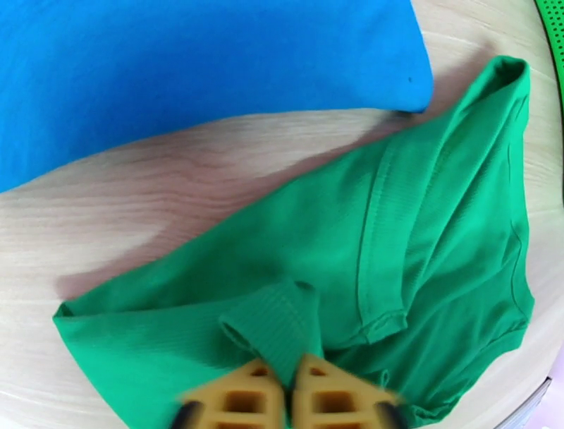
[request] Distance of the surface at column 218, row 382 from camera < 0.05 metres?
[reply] no
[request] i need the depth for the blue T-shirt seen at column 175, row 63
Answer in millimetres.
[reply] Around 89 millimetres.
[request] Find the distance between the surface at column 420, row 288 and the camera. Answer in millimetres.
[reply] It's roughly 156 millimetres from the lens.
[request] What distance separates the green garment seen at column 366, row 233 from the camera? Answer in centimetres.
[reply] The green garment seen at column 366, row 233 sits about 12.4 centimetres away.
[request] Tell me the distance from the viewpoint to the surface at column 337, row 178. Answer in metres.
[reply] Estimated at 0.125 metres.
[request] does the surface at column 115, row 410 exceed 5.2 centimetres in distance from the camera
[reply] yes
